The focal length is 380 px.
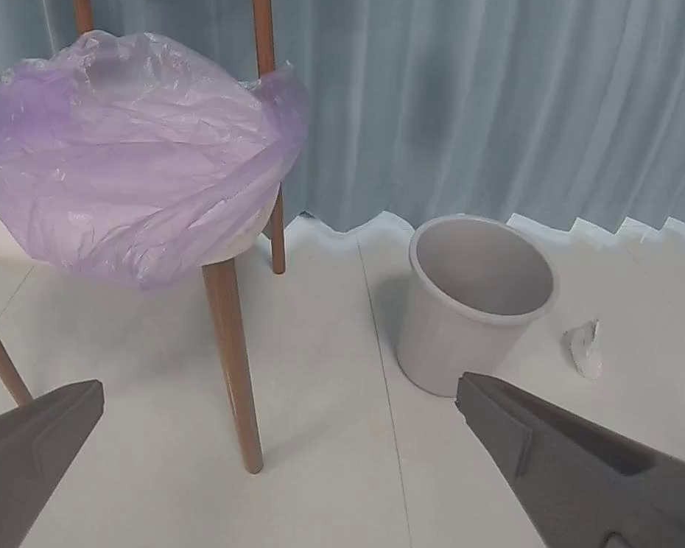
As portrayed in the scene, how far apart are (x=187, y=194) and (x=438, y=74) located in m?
0.642

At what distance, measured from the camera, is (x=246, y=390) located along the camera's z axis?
398mm

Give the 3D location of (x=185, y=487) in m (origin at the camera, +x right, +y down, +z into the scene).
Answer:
(-0.212, 0.320, 0.504)

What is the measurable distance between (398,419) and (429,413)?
55 mm

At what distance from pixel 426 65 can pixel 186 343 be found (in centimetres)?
72.9

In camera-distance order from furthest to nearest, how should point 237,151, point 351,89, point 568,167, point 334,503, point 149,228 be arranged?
1. point 568,167
2. point 351,89
3. point 334,503
4. point 237,151
5. point 149,228

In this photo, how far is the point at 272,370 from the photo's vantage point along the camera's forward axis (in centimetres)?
67.0

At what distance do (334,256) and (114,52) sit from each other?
654 mm

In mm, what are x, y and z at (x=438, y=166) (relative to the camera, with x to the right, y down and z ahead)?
(212, -225, 802)

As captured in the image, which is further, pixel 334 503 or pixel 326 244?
pixel 326 244

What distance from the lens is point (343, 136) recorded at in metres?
0.749

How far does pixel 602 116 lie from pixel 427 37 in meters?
0.467

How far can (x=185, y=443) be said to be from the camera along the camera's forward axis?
552mm

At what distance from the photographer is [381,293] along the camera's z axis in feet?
2.735

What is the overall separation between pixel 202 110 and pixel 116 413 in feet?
1.681

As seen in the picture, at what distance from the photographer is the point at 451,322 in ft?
1.710

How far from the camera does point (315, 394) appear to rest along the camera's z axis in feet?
2.130

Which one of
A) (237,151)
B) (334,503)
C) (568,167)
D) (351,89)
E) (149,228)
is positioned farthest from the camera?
(568,167)

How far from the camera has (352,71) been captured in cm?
64.5

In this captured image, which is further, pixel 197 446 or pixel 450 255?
pixel 450 255

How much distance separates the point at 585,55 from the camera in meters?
0.714

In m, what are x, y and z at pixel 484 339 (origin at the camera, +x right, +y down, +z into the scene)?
(0.193, 0.091, 0.522)

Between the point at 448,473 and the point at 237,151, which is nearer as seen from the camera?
the point at 237,151
